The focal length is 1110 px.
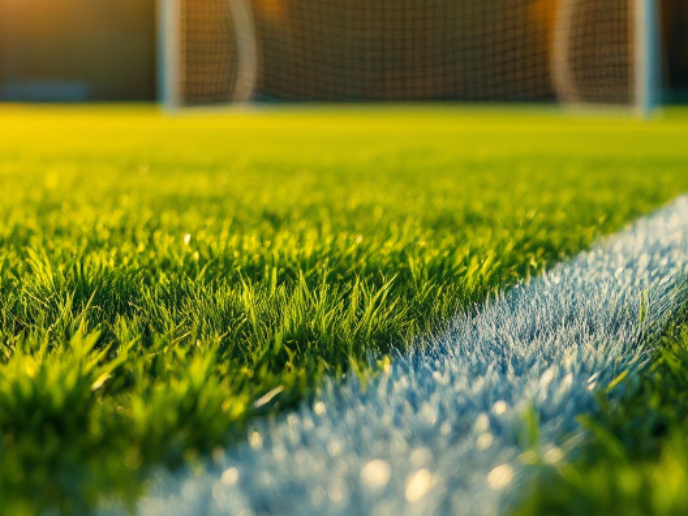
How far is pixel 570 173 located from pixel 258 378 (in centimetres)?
463

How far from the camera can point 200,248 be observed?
9.15ft

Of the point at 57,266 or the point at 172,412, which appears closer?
the point at 172,412

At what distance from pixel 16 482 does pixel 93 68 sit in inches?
1914

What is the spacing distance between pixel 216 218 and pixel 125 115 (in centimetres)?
1759

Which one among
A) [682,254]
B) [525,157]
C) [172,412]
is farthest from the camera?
[525,157]

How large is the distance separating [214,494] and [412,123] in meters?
14.9

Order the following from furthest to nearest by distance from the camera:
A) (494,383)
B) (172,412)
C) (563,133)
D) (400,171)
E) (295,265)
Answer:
(563,133), (400,171), (295,265), (494,383), (172,412)

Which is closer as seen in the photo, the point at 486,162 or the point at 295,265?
the point at 295,265

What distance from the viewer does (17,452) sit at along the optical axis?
1190 millimetres

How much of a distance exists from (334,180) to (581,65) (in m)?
25.8

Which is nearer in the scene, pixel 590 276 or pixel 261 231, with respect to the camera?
pixel 590 276

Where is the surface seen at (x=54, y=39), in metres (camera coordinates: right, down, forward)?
(-13.46, -10.17, 50.21)

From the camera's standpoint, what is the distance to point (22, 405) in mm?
1328

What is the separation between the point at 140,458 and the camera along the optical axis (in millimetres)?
1218

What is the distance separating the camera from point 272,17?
28.0m

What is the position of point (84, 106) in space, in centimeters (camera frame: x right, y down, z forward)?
(-772, -451, 3237)

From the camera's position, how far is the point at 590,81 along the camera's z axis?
3030cm

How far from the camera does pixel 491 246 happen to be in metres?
3.01

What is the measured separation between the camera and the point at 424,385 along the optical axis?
1.59 meters

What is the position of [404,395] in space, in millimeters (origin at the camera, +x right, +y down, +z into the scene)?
(77, 181, 1531)

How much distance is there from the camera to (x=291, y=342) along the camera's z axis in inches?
71.7

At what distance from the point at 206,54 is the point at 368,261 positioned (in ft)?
76.7
